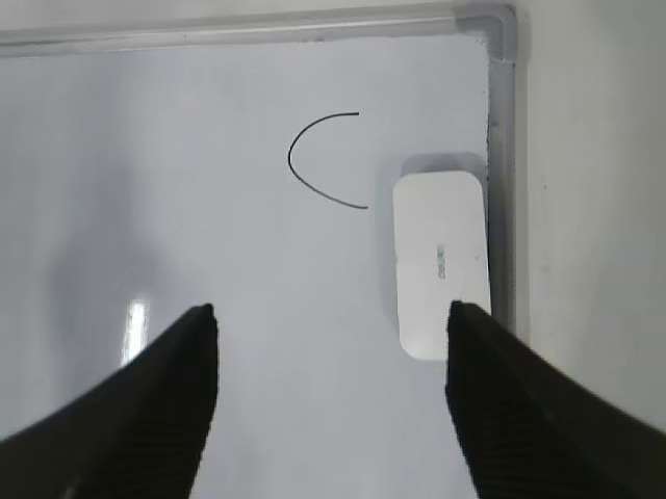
- From where the camera stands, is the surface at [633, 209] or the surface at [250, 79] closer?
- The surface at [633, 209]
- How far off is the eraser at pixel [439, 261] from whoever took this picture (cm)? Round it.
- 35 cm
- Quick one: the surface at [459, 58] nearer the lens than the surface at [583, 408]? Return a boolean.
- False
